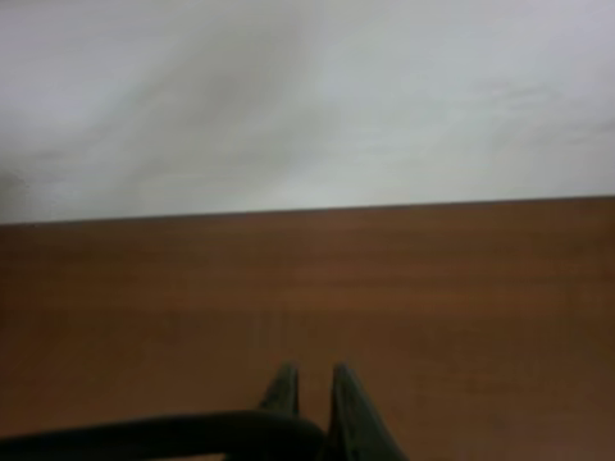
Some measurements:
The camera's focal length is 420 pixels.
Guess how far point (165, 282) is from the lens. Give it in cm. 62
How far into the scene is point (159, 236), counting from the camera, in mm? 661
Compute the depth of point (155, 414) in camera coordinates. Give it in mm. 535
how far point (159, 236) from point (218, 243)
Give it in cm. 11
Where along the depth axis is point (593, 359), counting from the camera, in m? 0.42
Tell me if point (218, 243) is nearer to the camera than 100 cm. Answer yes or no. yes
